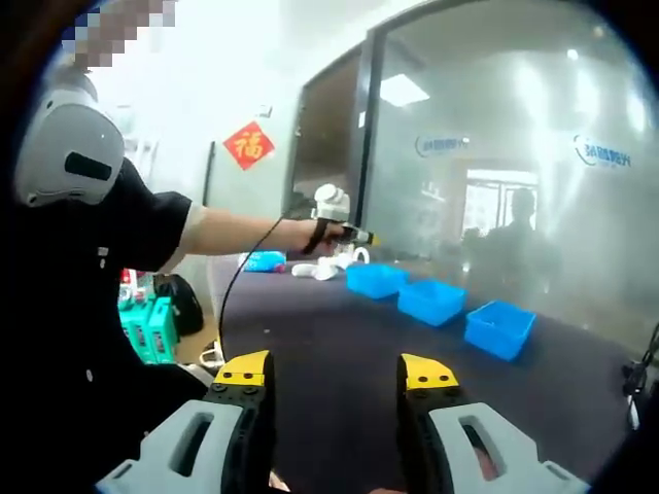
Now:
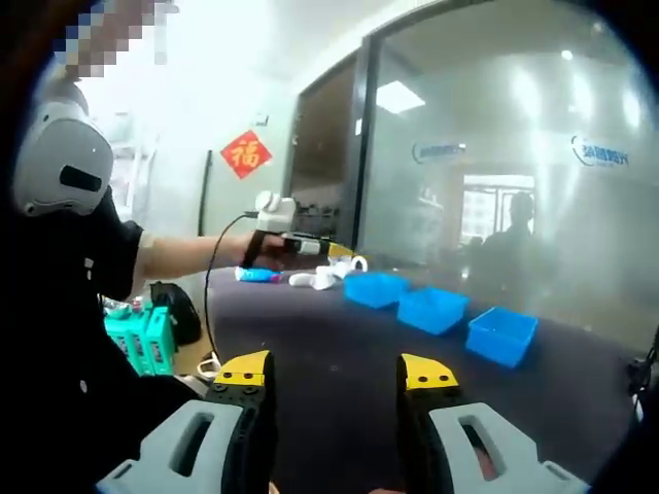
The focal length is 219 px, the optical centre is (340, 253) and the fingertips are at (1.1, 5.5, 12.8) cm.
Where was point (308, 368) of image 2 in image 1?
[309, 361]
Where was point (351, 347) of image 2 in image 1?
[352, 337]
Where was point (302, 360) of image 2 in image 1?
[303, 351]
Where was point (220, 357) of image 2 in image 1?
[223, 347]
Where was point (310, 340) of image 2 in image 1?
[312, 329]
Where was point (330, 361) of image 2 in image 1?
[330, 351]
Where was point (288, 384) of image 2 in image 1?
[289, 379]
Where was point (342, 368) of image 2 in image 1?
[342, 359]
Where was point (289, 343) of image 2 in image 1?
[291, 333]
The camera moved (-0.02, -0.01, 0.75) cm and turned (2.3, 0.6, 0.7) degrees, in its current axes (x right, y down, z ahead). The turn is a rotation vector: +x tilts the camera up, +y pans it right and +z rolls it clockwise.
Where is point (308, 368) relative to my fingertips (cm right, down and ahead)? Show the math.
Same point in image 1: (309, 361)
Lens distortion: too large to triangulate
Depth by eye ≈ 26.7 cm
Right of the camera ≈ -4.4 cm
Down from the camera ≈ 15.7 cm
Offset = (right, down, depth) - fingertips = (-4.4, 15.7, 26.7) - (1.1, 5.5, 12.8) = (-5.5, 10.2, 13.9) cm
Is that point where the fingertips would close? no
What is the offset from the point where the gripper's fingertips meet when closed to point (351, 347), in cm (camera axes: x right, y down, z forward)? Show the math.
Same point in image 1: (352, 337)
Lens distortion: small
Corrected for the turn = (352, 337) rotated by (-2.3, -0.6, -0.7) degrees = (351, 347)
Shift in x = 351 - 351 = 0 px, too small to triangulate
Depth by eye ≈ 33.4 cm
Right of the camera ≈ 1.8 cm
Down from the camera ≈ 15.3 cm
Offset = (right, down, depth) - fingertips = (1.8, 15.3, 33.4) - (1.1, 5.5, 12.8) = (0.7, 9.8, 20.6) cm
Is that point where the fingertips would close? no
